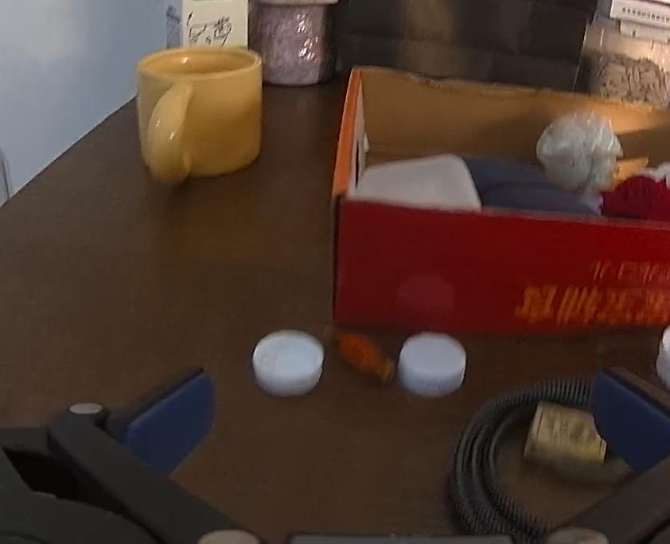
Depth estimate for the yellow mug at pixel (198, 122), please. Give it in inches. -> approximately 15.6 in
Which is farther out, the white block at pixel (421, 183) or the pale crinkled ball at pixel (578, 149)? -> the pale crinkled ball
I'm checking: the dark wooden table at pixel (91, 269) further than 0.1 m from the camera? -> yes
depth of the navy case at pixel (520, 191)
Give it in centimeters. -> approximately 32.2 cm
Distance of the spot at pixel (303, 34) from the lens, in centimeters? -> approximately 60.8 cm
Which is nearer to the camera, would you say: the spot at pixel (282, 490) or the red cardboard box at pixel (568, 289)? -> the spot at pixel (282, 490)
